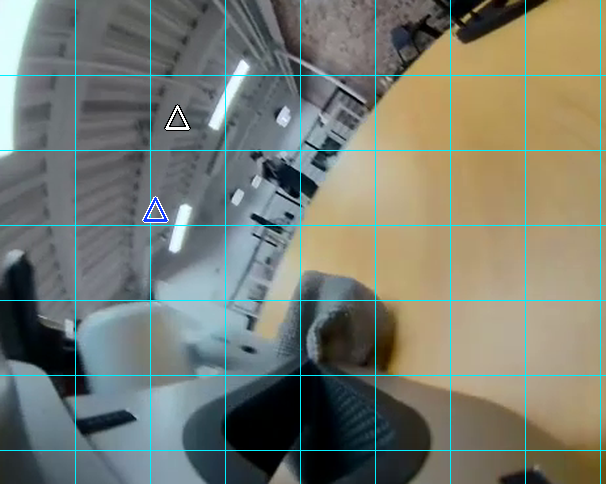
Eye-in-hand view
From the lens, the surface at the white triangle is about 2.24 m away.
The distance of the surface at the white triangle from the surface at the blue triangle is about 1.52 m.
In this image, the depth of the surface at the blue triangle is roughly 2.91 m.
